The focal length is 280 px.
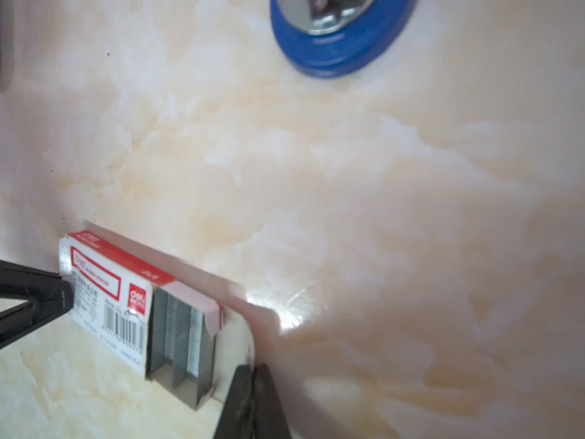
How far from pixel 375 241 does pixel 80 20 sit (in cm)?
16.1

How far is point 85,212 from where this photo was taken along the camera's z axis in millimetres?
130

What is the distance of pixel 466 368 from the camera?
75 mm

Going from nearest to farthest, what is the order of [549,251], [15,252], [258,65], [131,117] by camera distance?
[549,251]
[258,65]
[131,117]
[15,252]

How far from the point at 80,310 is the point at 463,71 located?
0.166 m

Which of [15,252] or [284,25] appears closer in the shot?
[284,25]

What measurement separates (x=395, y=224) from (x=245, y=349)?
6.3 cm

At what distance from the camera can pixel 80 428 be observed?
0.147m

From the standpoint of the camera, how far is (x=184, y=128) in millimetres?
102

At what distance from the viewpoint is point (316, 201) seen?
85mm

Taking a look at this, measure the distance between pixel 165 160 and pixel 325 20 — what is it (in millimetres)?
73

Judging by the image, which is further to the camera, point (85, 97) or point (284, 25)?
point (85, 97)

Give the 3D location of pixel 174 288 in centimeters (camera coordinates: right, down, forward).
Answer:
(-4.5, 2.4, 9.9)

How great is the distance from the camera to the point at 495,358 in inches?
2.86

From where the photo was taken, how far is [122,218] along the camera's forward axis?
11.9 cm

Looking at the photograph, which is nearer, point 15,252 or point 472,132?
point 472,132

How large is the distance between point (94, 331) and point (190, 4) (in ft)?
0.436

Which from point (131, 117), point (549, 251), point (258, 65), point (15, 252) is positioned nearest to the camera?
point (549, 251)

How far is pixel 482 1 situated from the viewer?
0.225 feet

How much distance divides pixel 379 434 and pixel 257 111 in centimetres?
9.7

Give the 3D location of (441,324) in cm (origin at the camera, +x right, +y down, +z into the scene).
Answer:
(3.6, 2.5, 7.6)

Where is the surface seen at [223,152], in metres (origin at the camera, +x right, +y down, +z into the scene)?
(-0.025, -0.022, 0.096)

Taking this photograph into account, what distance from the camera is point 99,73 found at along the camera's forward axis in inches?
4.63
